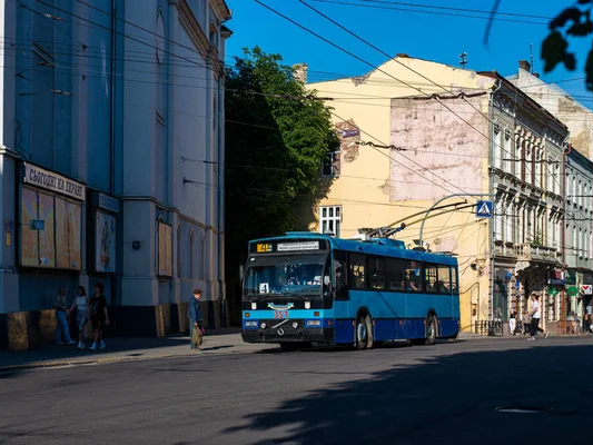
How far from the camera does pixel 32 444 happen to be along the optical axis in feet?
28.3

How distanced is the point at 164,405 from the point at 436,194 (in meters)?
39.7

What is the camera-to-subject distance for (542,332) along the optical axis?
5885cm

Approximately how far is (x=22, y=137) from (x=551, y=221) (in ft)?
147

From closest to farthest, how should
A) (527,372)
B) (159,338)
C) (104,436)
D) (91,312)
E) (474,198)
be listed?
(104,436) → (527,372) → (91,312) → (159,338) → (474,198)

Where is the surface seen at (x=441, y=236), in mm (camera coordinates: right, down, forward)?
(7579, 729, 50131)

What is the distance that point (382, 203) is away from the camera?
51511 millimetres

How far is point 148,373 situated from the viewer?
16806 mm

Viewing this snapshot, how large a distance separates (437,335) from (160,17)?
47.0ft

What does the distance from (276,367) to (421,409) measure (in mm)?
7302

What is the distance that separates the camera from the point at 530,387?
1406 cm

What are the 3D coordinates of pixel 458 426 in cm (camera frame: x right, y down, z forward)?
(166, 208, 976)

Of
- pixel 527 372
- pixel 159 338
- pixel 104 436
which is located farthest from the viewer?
pixel 159 338

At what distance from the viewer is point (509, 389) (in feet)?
44.8

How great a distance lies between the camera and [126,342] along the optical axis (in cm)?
2726

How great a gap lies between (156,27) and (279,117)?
16459 mm

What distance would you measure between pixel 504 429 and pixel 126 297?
2194 cm

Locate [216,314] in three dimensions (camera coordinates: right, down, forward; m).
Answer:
(-3.50, 4.01, 41.75)

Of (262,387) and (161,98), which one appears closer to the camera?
(262,387)

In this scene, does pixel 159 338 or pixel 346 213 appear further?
pixel 346 213

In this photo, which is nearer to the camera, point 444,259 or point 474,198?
point 444,259

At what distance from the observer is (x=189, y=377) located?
15805 millimetres

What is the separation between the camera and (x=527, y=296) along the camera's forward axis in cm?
5709
